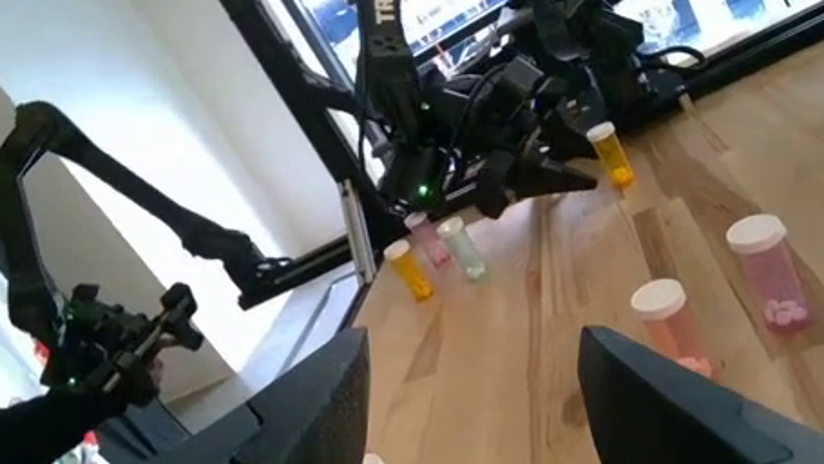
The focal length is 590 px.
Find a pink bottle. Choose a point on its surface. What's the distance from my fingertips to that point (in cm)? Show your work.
Where the fingertips would meet: pixel (486, 349), depth ≈ 10.9 cm
Pink bottle: pixel (756, 236), depth ≈ 30.3 cm
Forward = object depth - fingertip depth = 30.3 - 10.9 = 19.4 cm
Right of the fingertips ≈ 15.9 cm
Down from the fingertips ≈ -2.5 cm
Distance = sqrt(forward^2 + right^2 + down^2) = sqrt(19.4^2 + 15.9^2 + (-2.5)^2) = 25.2 cm
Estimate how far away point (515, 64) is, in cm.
56.6
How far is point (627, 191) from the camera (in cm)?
57.5
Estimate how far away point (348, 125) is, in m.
0.791
